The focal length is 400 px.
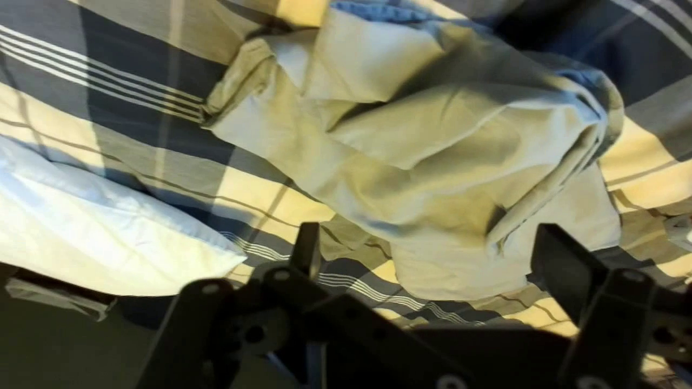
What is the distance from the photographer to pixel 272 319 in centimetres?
11.4

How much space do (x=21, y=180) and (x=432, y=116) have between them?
1.751ft

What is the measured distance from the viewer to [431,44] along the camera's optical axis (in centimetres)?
30.6

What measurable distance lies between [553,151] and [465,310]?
1.915ft

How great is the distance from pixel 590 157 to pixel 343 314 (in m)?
0.301

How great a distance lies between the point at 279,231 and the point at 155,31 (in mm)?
356

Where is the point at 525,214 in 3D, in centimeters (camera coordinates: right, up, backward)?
(17.3, -1.8, -39.0)

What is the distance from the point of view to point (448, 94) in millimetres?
303

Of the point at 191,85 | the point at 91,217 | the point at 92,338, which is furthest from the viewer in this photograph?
the point at 92,338

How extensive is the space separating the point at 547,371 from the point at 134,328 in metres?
2.554

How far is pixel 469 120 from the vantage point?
29.5 cm

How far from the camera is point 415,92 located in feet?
1.094

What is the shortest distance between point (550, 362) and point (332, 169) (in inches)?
15.23

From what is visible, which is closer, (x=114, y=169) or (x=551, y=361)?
(x=551, y=361)

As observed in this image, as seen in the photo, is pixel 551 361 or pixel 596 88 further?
pixel 596 88

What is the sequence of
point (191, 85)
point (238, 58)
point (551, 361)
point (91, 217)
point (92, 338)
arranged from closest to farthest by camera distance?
point (551, 361) → point (238, 58) → point (191, 85) → point (91, 217) → point (92, 338)

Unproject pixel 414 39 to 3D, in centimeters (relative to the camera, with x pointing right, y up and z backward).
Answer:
(5.0, 12.1, -30.5)

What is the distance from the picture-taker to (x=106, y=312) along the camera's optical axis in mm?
2090

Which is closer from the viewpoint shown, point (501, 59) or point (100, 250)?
point (501, 59)

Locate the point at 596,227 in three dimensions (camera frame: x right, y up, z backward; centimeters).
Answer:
(28.5, -3.6, -45.7)

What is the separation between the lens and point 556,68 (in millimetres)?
287

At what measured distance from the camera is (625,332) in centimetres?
8.6

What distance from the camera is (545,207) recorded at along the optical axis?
17.08 inches
